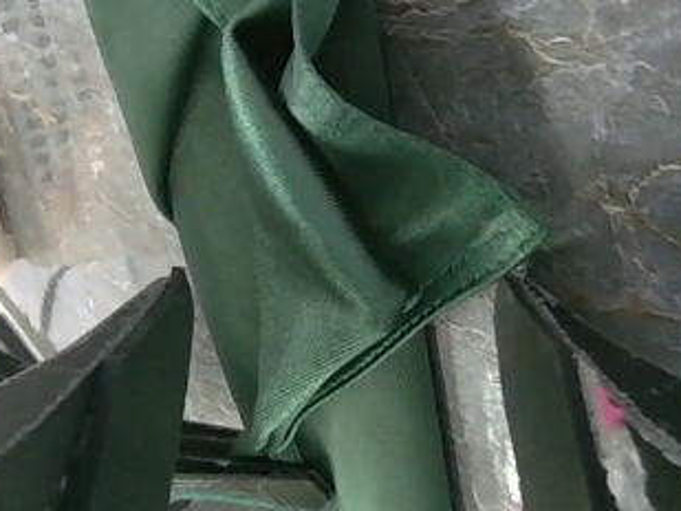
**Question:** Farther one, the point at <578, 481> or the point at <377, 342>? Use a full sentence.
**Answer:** Checking the point at <578, 481> against the point at <377, 342>, the farther from the camera turns out to be the point at <377, 342>.

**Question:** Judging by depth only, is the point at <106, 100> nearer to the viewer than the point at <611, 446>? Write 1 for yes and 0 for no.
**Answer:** 0

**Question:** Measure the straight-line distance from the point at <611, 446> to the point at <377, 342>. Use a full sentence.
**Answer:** The actual distance between the point at <611, 446> and the point at <377, 342> is close to 0.067 m.

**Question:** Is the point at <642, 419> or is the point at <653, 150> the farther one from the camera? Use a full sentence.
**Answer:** Between the point at <653, 150> and the point at <642, 419>, the one that lies farther from the camera is the point at <653, 150>.

